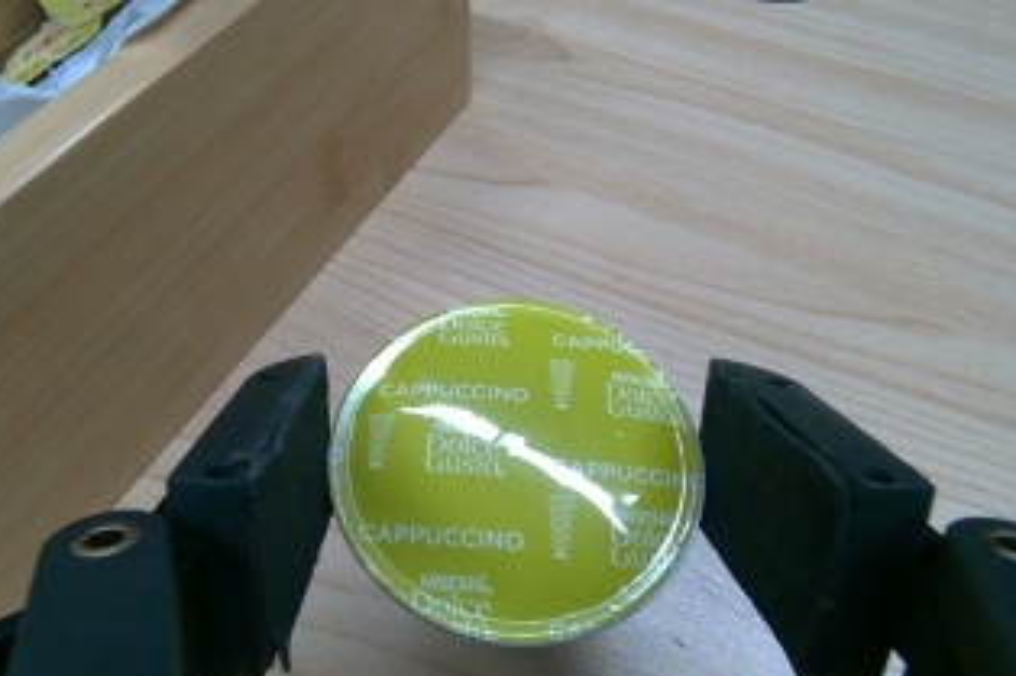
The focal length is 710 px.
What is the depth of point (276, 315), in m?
0.18
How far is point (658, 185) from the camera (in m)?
0.21
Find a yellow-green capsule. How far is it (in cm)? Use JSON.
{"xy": [512, 470], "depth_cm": 8.5}
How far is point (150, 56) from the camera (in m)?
0.12
